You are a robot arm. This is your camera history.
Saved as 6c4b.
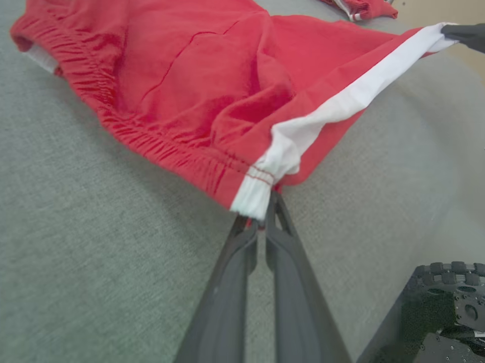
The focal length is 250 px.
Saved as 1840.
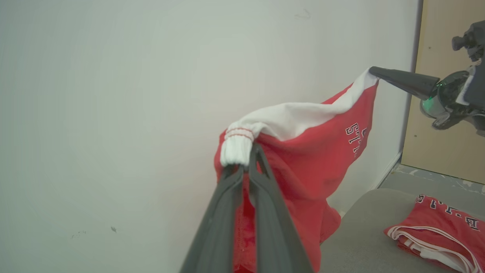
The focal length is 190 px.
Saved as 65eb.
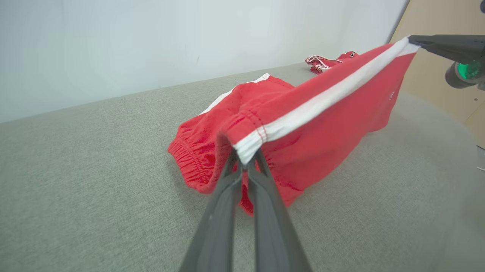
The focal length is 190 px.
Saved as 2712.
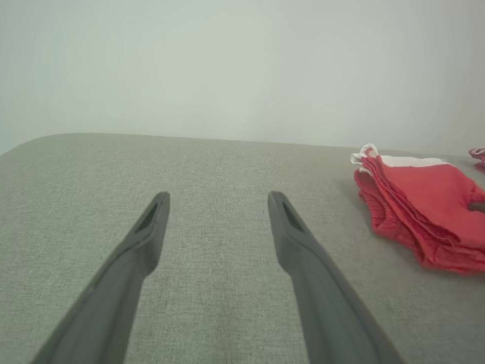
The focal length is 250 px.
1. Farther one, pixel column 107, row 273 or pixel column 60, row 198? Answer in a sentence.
Of pixel column 107, row 273 and pixel column 60, row 198, the one with the larger depth is pixel column 60, row 198.
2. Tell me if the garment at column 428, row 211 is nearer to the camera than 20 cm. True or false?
False.
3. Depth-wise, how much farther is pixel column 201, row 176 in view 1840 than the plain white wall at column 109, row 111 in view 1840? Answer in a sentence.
Measured from the camera, pixel column 201, row 176 in view 1840 sits behind the plain white wall at column 109, row 111 in view 1840 by 9.6 cm.
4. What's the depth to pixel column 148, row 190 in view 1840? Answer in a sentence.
The camera sees pixel column 148, row 190 in view 1840 at a depth of 28.3 cm.
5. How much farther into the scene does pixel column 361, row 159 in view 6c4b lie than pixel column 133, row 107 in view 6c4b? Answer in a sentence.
Along the optical axis, pixel column 361, row 159 in view 6c4b is offset behind pixel column 133, row 107 in view 6c4b by 4.4 cm.
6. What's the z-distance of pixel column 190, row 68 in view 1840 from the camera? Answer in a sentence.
The range from the camera to pixel column 190, row 68 in view 1840 is 29.6 cm.
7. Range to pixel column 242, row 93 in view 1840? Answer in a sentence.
Pixel column 242, row 93 in view 1840 appears at a camera distance of 37.0 cm.
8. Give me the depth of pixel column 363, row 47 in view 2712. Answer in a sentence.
Measured from the camera, pixel column 363, row 47 in view 2712 is 58.0 cm away.
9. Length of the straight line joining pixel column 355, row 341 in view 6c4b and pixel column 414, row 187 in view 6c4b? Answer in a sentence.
From pixel column 355, row 341 in view 6c4b to pixel column 414, row 187 in view 6c4b it is 15.4 cm.
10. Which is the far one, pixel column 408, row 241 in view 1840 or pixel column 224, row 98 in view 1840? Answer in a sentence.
For pixel column 408, row 241 in view 1840 versus pixel column 224, row 98 in view 1840, the deeper object is pixel column 408, row 241 in view 1840.
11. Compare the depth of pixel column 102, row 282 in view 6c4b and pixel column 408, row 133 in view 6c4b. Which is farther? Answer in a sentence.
Comparing pixel column 408, row 133 in view 6c4b and pixel column 102, row 282 in view 6c4b, the more distant object is pixel column 408, row 133 in view 6c4b.
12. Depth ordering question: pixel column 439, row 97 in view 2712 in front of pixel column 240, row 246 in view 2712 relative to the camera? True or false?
False.
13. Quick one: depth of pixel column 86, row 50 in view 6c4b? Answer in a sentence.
The distance from the camera to pixel column 86, row 50 in view 6c4b is 16.1 cm.
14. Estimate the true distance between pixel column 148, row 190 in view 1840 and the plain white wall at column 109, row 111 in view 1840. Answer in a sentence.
As the crow flies, pixel column 148, row 190 in view 1840 to the plain white wall at column 109, row 111 in view 1840 is 12.3 cm.
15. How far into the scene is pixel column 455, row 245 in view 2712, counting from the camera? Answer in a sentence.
The camera depth at pixel column 455, row 245 in view 2712 is 22.6 cm.
